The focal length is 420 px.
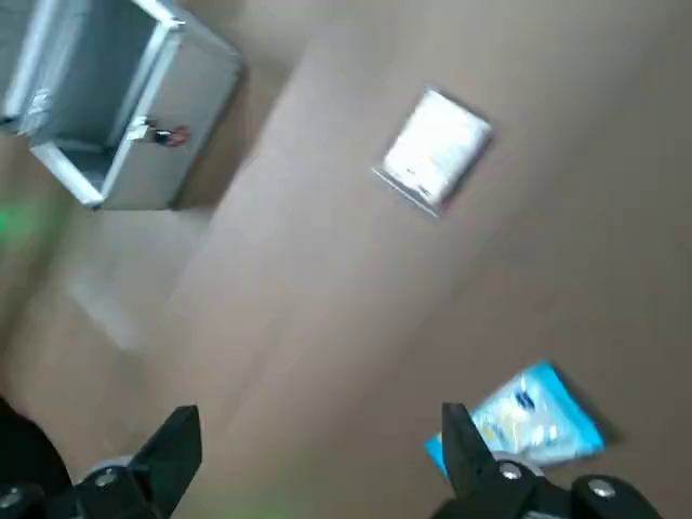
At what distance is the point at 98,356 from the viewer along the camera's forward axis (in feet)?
2.387

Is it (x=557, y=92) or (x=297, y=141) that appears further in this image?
(x=297, y=141)

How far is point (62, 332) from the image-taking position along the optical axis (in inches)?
29.96

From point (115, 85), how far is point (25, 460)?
2.344 ft

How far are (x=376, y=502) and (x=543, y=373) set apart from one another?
27.8 centimetres

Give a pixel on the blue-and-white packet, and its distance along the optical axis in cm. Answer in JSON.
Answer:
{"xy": [520, 421], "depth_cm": 45.3}

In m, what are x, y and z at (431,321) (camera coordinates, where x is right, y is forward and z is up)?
(0.099, 0.491, -0.071)

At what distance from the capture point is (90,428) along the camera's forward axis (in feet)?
2.483

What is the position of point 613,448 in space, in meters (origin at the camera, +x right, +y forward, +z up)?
(0.276, 0.431, -0.194)

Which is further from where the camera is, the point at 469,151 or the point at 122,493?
the point at 469,151

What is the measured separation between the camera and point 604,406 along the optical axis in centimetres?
43.0

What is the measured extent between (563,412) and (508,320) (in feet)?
0.354

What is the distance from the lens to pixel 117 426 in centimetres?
72.7

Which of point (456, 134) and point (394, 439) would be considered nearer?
point (456, 134)

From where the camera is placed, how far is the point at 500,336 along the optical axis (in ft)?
1.518

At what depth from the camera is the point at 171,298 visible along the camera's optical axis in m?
0.647

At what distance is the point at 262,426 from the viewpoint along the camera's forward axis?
60.4 cm

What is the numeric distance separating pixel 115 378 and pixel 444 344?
57.3cm
